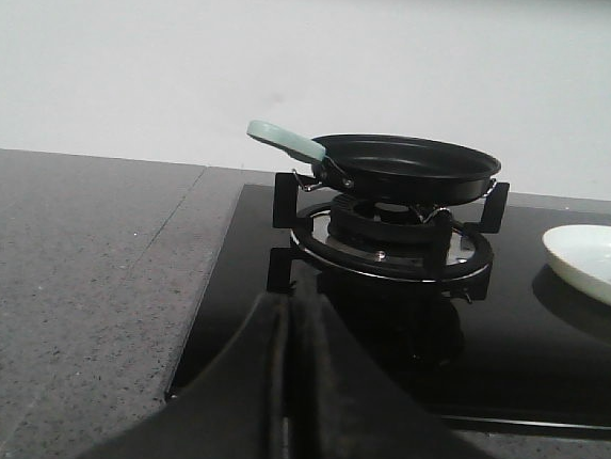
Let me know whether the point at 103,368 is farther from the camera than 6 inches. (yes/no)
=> Yes.
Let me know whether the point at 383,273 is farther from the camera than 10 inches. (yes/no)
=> Yes.
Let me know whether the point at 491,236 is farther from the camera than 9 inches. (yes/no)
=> Yes.
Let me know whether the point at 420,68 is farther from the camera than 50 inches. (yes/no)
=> No.
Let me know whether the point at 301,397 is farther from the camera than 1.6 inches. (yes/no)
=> Yes.
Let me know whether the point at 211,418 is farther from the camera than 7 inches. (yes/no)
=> No.
